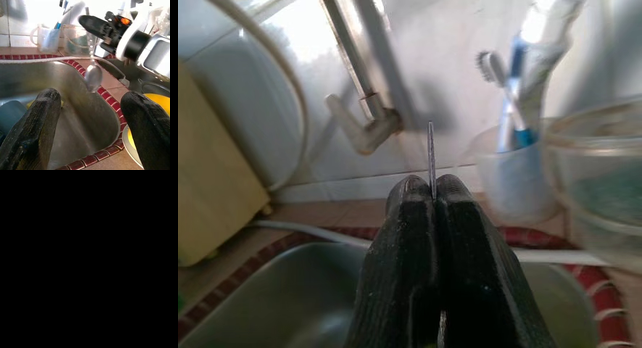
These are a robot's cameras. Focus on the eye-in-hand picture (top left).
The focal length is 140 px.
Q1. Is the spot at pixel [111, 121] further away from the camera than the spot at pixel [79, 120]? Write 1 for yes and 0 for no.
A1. 0

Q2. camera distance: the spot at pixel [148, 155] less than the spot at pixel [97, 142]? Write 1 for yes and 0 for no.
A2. 1

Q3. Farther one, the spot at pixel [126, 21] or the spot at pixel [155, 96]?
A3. the spot at pixel [155, 96]

